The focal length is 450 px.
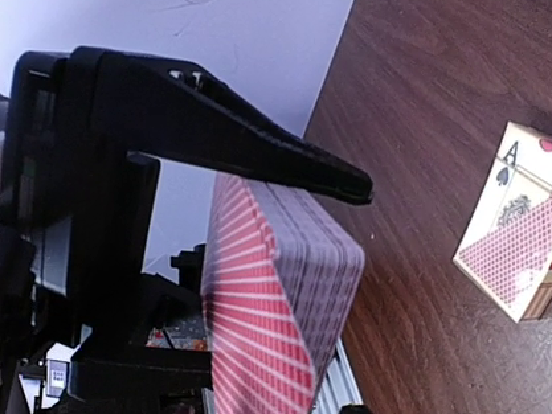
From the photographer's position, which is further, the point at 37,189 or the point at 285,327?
the point at 37,189

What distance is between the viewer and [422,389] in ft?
0.987

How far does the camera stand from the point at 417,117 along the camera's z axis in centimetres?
34.1

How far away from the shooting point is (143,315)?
15.5 cm

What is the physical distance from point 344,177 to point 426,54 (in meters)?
0.257

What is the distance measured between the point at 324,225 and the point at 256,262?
0.053 feet

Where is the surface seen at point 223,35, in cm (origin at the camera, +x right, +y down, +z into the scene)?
(-6.2, -20.4, 50.4)

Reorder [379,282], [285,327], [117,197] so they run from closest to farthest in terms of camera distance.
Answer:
1. [285,327]
2. [117,197]
3. [379,282]

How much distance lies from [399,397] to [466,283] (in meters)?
0.115

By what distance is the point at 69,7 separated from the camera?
0.444 metres

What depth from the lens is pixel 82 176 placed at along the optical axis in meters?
0.108

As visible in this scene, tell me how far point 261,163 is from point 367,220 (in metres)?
0.300

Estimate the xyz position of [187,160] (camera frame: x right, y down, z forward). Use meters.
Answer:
(-0.022, -0.012, 0.111)

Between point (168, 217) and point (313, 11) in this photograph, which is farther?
point (168, 217)

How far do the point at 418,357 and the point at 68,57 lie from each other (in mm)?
304

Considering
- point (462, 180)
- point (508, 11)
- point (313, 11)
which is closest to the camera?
point (508, 11)

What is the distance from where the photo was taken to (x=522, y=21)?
236mm

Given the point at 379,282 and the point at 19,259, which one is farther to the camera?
the point at 379,282

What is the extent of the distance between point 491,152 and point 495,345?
4.75 inches

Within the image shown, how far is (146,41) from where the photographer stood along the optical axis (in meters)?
0.493

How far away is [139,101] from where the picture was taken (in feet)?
0.340

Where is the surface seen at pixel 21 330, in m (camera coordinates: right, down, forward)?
(-0.053, 0.027, 0.082)

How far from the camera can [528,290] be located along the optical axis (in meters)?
0.206
